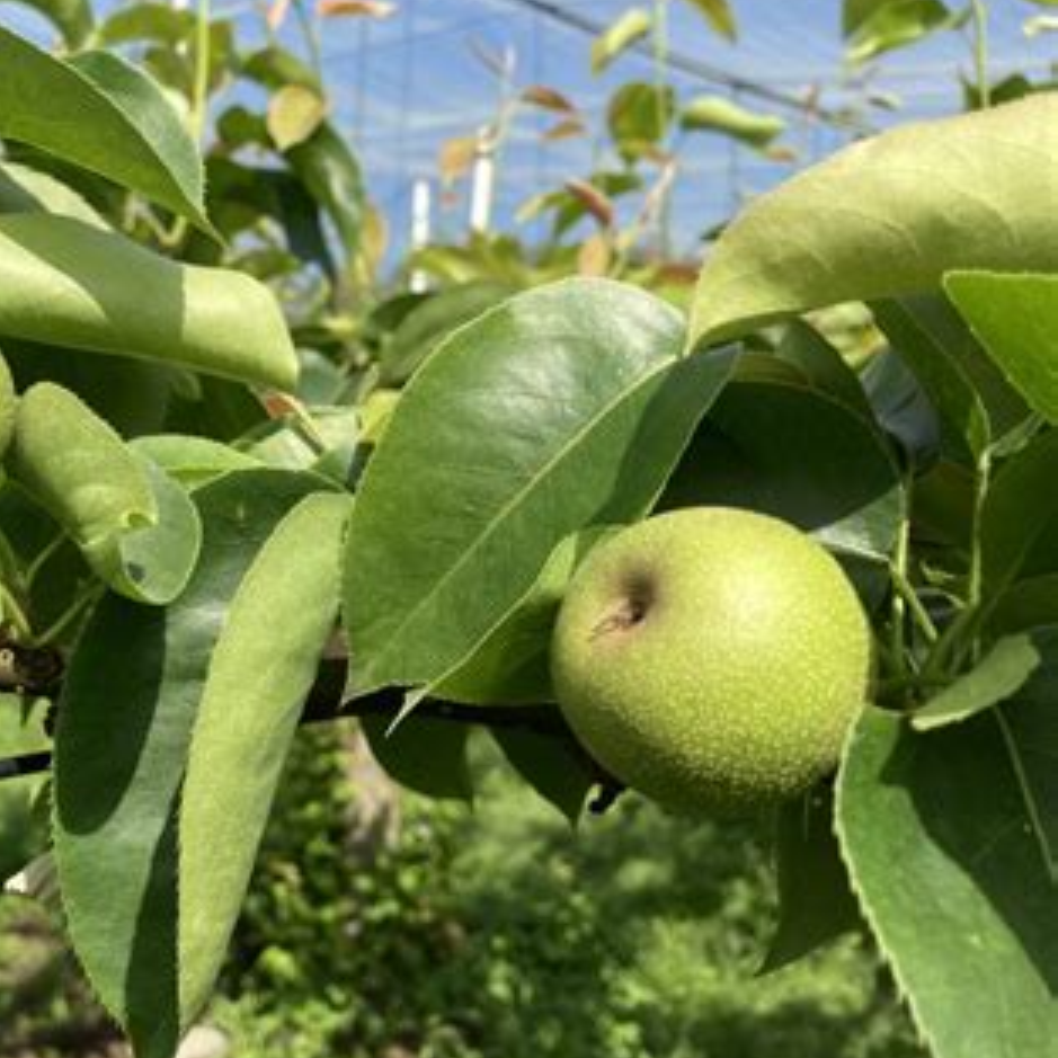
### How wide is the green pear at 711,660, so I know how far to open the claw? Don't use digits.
Five centimetres.

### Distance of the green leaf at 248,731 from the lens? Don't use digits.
Forty-five centimetres.

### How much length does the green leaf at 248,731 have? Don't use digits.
Nine centimetres.

